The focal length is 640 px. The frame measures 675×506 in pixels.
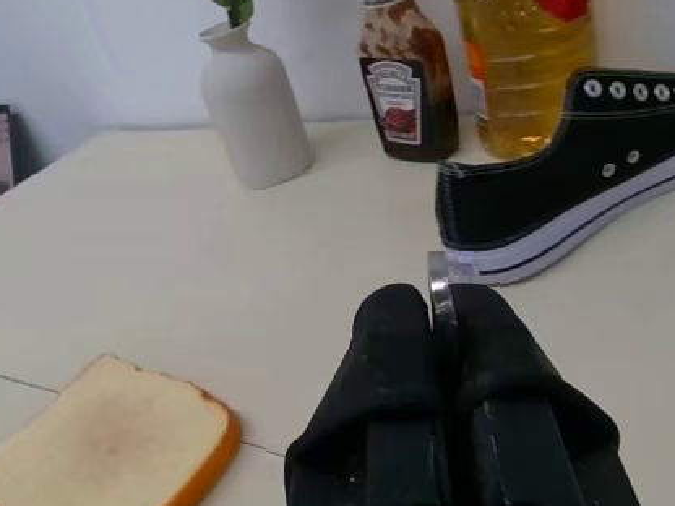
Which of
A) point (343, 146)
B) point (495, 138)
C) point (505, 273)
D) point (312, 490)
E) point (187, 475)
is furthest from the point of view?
point (343, 146)

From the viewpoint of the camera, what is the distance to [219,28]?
0.544 m

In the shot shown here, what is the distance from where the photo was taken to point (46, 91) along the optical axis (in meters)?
0.880

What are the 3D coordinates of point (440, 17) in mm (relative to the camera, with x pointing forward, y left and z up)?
(543, -88, 202)

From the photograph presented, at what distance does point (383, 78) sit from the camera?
0.511m

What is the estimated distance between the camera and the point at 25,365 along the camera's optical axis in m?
0.446

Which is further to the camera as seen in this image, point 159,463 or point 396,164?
point 396,164

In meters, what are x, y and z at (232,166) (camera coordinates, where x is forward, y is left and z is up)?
(0.586, 0.094, 0.079)

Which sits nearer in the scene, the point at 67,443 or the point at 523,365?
the point at 523,365

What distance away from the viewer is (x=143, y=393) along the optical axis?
0.361 m

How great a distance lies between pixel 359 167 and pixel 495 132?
128 mm

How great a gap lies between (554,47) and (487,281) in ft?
0.607

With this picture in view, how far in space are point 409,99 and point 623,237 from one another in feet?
0.661

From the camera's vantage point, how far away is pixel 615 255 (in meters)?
0.370

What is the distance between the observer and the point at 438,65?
48.6 centimetres

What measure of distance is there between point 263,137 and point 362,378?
502mm

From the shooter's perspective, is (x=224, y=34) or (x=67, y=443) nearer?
(x=67, y=443)

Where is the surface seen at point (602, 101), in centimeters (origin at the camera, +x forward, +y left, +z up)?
(37.7, -15.9, 9.1)

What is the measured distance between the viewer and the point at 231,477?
31.2 cm

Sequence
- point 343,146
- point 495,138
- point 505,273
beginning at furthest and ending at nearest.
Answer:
point 343,146
point 495,138
point 505,273

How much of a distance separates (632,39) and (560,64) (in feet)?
0.323

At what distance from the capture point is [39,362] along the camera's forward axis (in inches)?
17.46

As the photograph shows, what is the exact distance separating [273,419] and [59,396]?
139 mm
